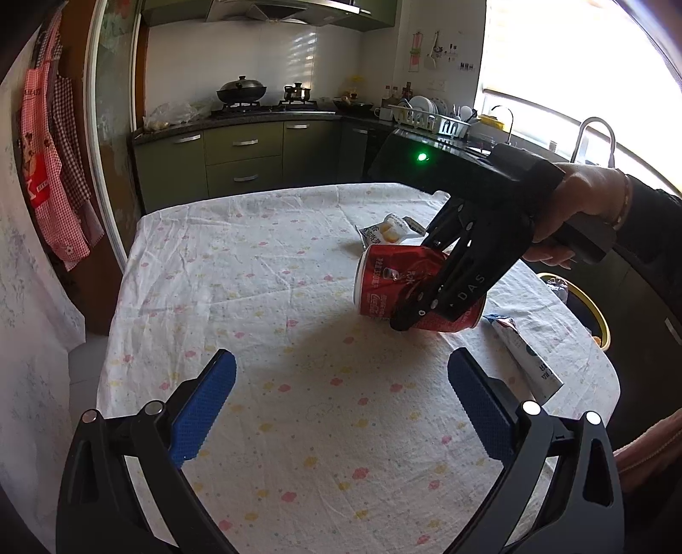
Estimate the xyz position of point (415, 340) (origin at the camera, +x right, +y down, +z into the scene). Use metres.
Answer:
(0.073, 0.056, 0.236)

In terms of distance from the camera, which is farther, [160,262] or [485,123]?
[485,123]

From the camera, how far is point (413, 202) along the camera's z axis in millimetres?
500

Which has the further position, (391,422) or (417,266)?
(417,266)

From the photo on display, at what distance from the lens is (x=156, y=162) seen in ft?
3.40

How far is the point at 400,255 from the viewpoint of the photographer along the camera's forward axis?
9.06 inches

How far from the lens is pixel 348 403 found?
0.597 feet

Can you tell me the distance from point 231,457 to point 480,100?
6.053 ft

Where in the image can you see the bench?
(256,277)

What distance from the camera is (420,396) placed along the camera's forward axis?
19.0 centimetres

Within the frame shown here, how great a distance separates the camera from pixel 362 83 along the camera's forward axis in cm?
170.2

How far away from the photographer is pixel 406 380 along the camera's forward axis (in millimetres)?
202

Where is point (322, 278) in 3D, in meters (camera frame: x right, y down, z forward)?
(-0.018, -0.003, 0.292)

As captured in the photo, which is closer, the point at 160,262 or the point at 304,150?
the point at 160,262

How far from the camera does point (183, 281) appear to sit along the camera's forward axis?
10.33 inches

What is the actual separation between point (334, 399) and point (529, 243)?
6.75 inches

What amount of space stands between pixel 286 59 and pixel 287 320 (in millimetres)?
2050

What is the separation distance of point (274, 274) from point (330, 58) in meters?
2.16
